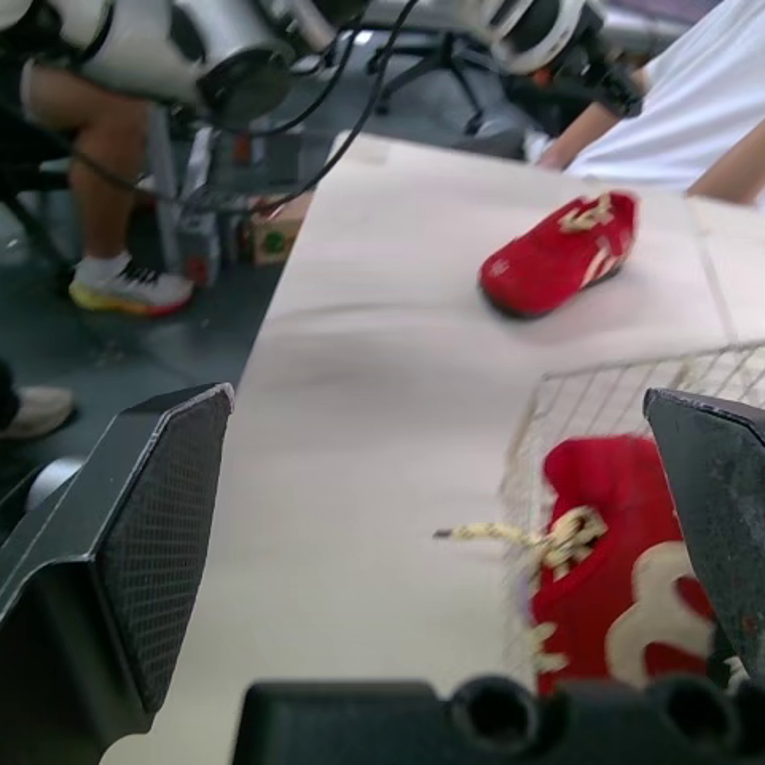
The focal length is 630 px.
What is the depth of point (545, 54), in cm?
41.9
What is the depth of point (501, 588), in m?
0.336
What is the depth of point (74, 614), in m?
0.061
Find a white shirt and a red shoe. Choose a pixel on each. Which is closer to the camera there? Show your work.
White shirt: at (741, 62), depth ≈ 89.7 cm
Red shoe: at (579, 247), depth ≈ 48.7 cm
Compare the depths: 48.7 < 89.7
Closer to the camera: red shoe
